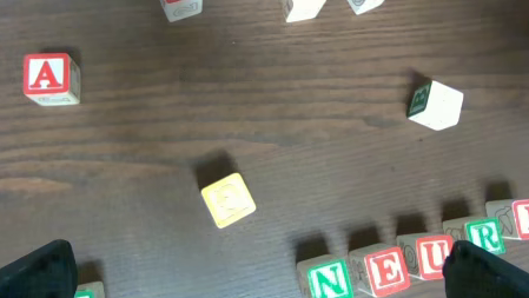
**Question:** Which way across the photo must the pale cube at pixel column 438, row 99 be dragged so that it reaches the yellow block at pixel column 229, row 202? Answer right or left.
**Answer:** left

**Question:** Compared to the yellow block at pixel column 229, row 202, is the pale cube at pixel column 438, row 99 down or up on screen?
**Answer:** up

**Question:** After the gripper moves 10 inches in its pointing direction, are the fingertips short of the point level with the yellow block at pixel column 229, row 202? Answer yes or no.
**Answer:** No.

